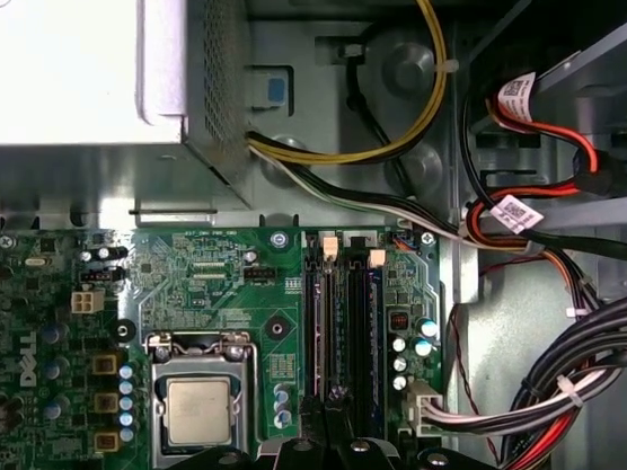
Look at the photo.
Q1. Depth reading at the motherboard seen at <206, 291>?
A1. Approx. 8.5 in.

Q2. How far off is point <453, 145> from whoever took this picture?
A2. Approx. 9.2 in.

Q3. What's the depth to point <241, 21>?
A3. Approx. 7.0 in.

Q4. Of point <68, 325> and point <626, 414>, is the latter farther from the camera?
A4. Yes.

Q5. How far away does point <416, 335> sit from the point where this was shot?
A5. Approx. 8.5 in.

